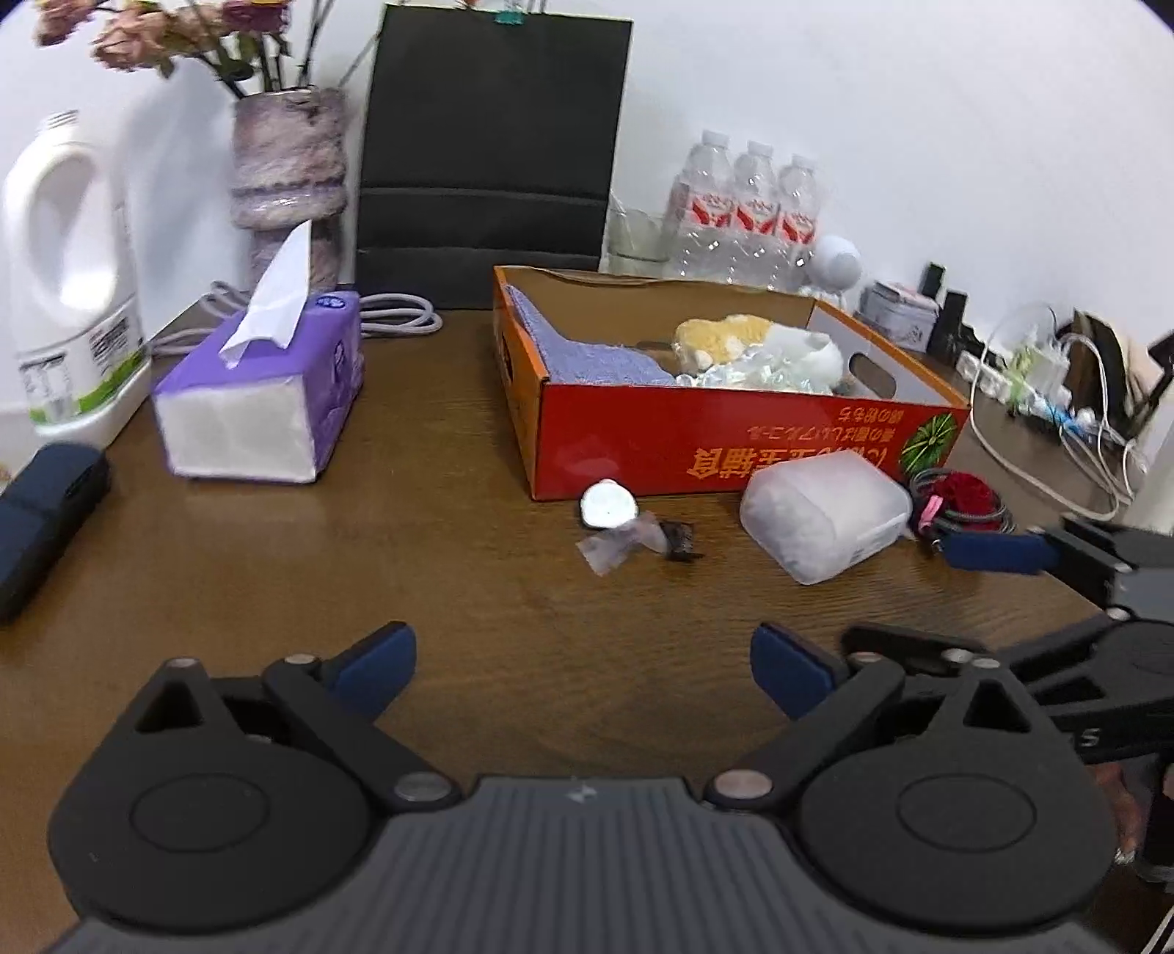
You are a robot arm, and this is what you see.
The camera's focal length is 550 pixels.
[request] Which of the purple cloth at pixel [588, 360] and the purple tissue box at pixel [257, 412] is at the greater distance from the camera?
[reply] the purple cloth
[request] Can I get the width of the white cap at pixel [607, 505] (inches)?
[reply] 1.2 in
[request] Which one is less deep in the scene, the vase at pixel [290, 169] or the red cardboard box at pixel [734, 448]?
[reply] the red cardboard box
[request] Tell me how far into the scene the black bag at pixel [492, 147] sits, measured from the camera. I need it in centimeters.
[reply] 45.4 cm
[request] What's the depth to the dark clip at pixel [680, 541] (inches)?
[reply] 10.8 in
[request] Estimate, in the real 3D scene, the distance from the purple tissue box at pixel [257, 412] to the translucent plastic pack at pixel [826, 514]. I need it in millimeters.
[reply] 295 mm
